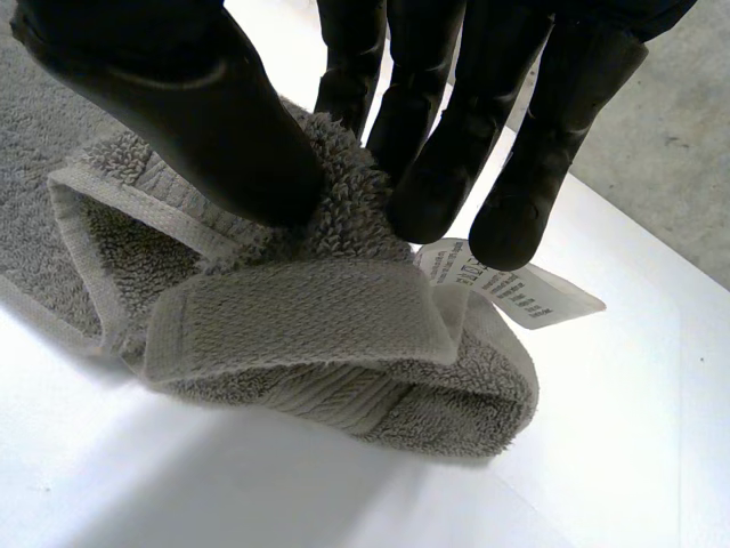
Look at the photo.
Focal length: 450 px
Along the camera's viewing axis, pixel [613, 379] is 32 centimetres out.
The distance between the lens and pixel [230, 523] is 16 centimetres.
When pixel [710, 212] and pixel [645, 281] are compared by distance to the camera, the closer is pixel [645, 281].
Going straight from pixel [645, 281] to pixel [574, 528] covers 34 centimetres.
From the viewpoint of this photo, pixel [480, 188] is 46 centimetres away.
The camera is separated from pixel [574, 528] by 22 centimetres.
